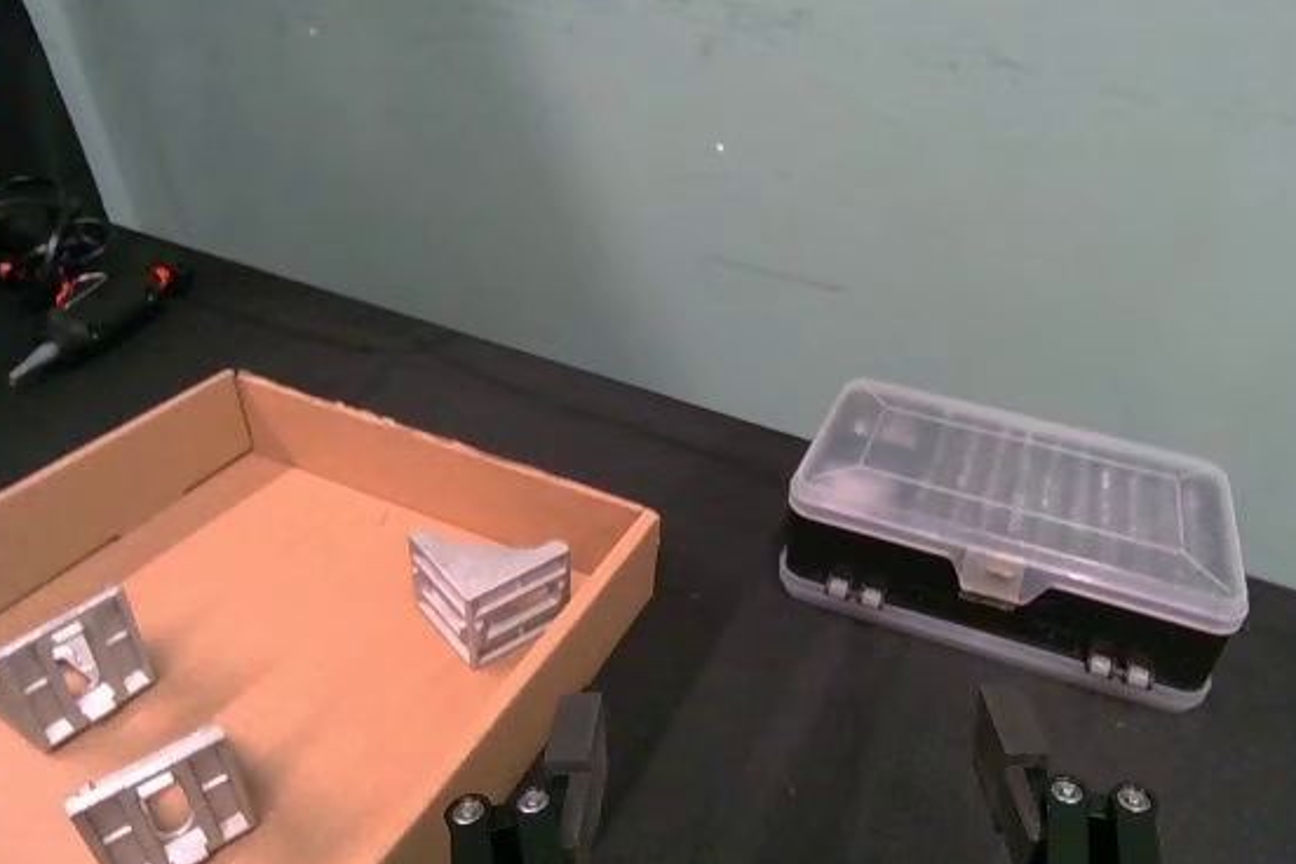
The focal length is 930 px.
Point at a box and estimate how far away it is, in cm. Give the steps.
Pixel: (1064, 552)
Opposite edges: (795, 478), (1248, 602)
Span in pixels = sqrt((1248 - 795)^2 + (602 - 478)^2) = 470 px
Real span: about 15.5 cm
Depth = focal length * real span / span in pixels = 930 * 15.5 / 470 = 30.7 cm
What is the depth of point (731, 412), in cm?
79.8
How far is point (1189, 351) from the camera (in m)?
0.607
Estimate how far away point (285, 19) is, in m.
0.810
